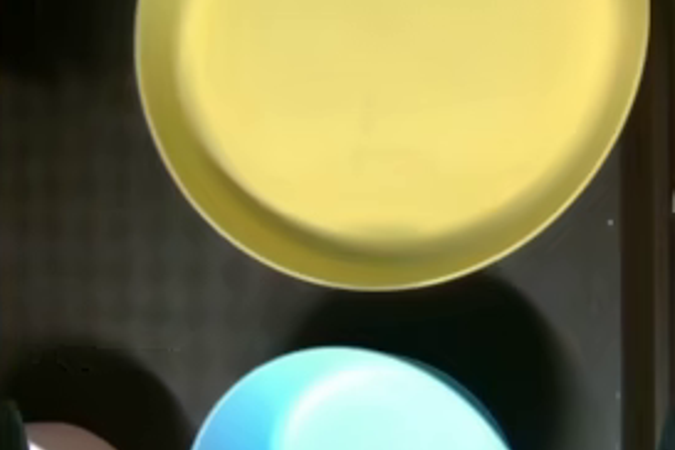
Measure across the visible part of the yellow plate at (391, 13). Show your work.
Real span ≈ 18.4 cm
Edge pixels: (137, 23), (646, 23)
Span in pixels = 646 − 137 = 509 px
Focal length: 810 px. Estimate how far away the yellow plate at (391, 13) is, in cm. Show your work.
Depth = focal length × real span / span in pixels = 810 × 18.4 / 509 = 29.3 cm
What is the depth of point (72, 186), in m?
0.34
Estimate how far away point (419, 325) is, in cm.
29.1
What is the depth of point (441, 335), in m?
0.29
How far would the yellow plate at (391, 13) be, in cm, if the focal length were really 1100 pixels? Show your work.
Depth = focal length × real span / span in pixels = 1100 × 18.4 / 509 = 39.8 cm
